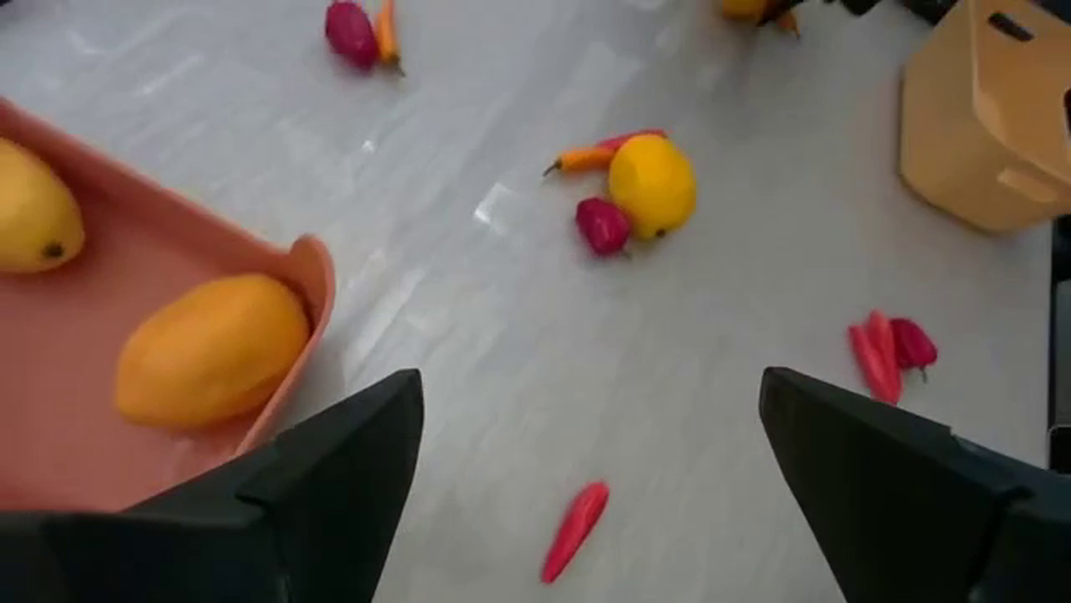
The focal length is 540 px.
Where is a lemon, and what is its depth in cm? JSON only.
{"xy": [653, 178], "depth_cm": 32.7}
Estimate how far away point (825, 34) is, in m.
0.513
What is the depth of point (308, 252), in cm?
21.8
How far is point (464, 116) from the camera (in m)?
0.350
